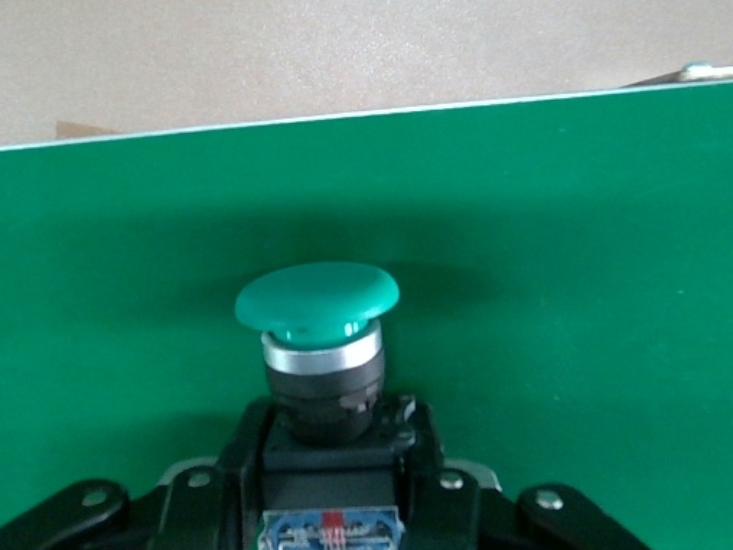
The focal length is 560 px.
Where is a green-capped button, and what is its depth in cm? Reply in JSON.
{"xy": [312, 305], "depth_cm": 13.0}
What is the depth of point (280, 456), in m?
0.13
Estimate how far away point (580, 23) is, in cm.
20.3
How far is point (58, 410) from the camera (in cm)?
15.4
